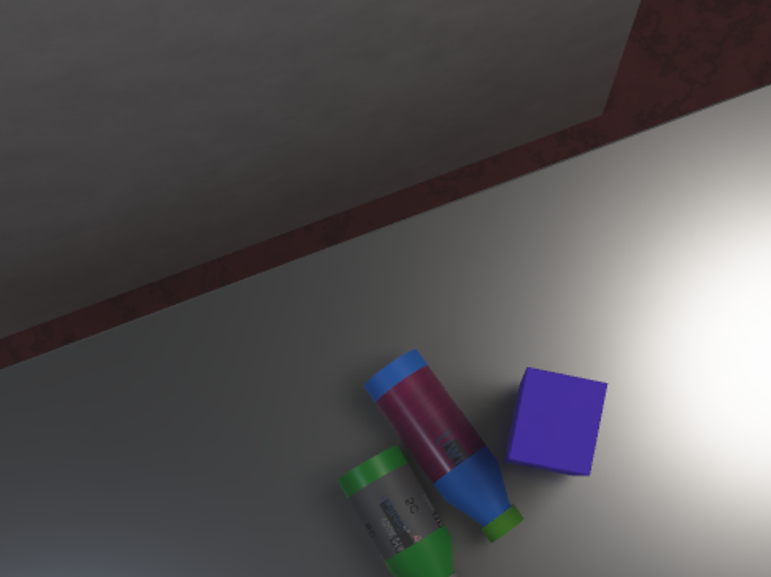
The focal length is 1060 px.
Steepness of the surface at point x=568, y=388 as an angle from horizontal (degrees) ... 0
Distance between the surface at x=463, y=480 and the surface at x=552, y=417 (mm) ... 107
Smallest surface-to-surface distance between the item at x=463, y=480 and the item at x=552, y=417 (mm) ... 4
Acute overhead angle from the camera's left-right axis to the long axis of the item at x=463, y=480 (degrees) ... 55
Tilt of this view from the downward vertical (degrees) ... 11
